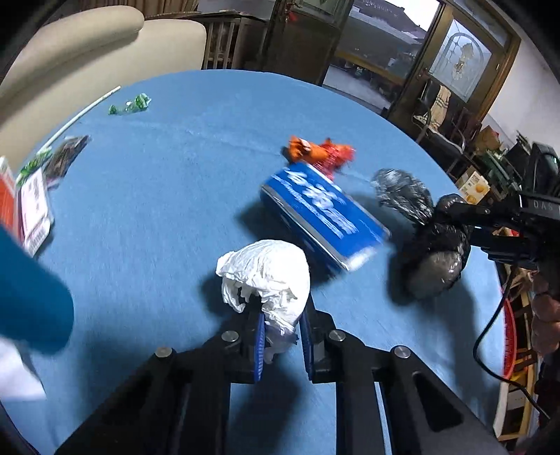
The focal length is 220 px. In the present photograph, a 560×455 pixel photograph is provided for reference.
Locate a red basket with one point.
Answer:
(509,343)

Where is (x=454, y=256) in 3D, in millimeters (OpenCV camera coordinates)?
(134, 12, 124)

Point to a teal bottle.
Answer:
[31,298]

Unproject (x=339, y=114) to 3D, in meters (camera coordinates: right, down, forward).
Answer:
(0.124, -0.262, 0.380)

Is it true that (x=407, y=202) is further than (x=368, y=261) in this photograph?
No

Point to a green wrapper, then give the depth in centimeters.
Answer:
[129,105], 25.3 centimeters

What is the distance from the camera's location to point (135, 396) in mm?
44

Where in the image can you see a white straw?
(84,112)

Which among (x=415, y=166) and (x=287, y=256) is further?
(x=415, y=166)

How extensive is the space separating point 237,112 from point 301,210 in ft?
0.804

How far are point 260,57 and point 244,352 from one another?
1.896m

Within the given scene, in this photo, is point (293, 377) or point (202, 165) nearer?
point (293, 377)

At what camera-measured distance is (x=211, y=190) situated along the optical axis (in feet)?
0.594

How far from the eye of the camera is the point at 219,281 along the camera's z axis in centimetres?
13.8

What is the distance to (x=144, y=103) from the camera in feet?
0.785

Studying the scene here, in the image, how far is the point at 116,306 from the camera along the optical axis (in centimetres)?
10.7

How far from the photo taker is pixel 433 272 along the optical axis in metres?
0.134

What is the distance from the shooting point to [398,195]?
151 millimetres

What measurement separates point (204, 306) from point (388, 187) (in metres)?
0.158

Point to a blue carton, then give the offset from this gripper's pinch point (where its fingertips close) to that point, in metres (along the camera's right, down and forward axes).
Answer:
[322, 214], offset (0.026, -0.051, -0.002)

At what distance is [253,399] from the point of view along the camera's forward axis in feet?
0.330

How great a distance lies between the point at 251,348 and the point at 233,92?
1.390ft

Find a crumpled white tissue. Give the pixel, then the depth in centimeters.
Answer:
(269, 277), 9.6 centimeters
